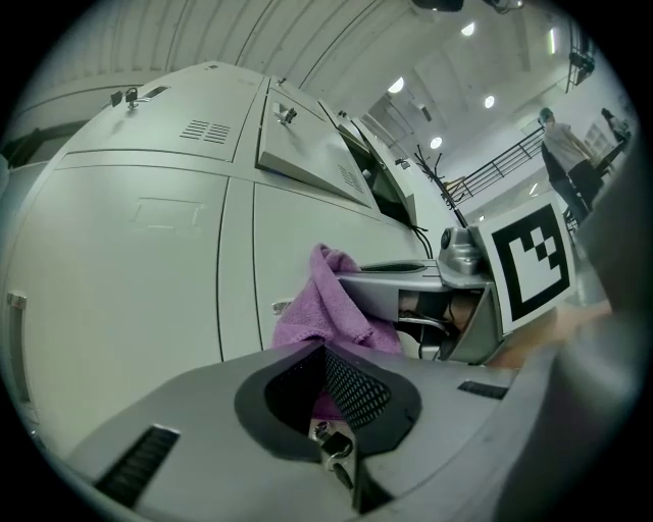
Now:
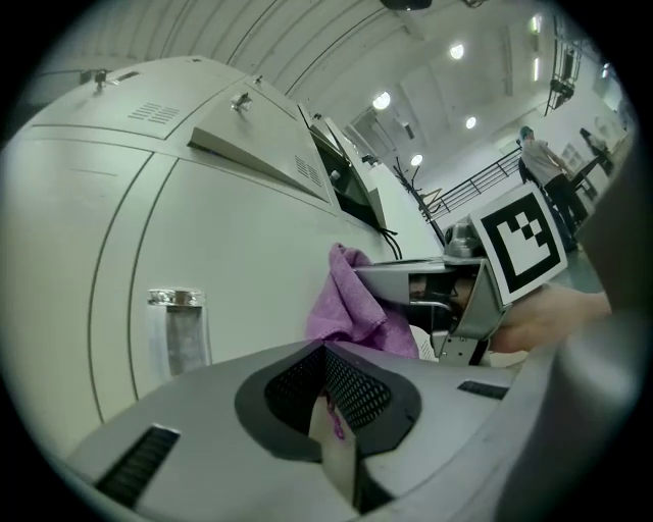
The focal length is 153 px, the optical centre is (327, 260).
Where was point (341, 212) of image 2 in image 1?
[381, 215]
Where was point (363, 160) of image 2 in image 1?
[396, 163]
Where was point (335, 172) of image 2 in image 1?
[366, 171]
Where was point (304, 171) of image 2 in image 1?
[348, 180]
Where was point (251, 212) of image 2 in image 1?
[324, 228]
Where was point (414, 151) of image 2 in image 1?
[433, 133]
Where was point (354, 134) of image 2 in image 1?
[372, 121]
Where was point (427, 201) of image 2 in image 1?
[450, 189]
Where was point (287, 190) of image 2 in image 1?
[341, 202]
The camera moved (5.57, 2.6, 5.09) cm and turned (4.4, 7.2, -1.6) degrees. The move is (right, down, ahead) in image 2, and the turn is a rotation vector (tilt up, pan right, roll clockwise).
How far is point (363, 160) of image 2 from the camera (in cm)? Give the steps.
Same point in image 1: (396, 163)
Lens distortion: too large to triangulate
Estimated depth ≈ 35.8 cm
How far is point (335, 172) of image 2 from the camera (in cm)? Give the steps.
Same point in image 1: (366, 171)
Lens distortion: too large to triangulate
Estimated depth ≈ 50.1 cm
